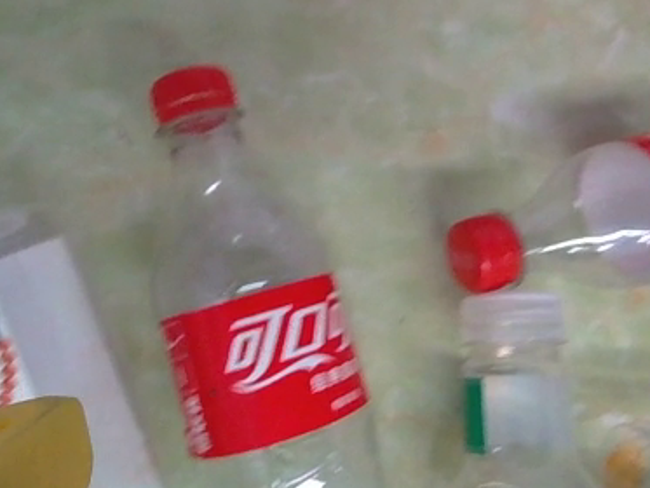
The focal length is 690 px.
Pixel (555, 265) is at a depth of 27.6 cm.
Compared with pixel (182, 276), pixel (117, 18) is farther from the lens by 5.0 cm.
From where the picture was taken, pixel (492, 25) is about 32.1 cm away.
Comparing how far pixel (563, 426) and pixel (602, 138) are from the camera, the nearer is pixel (563, 426).
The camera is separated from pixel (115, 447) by 20.3 cm.
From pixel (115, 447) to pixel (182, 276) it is 5.5 cm.
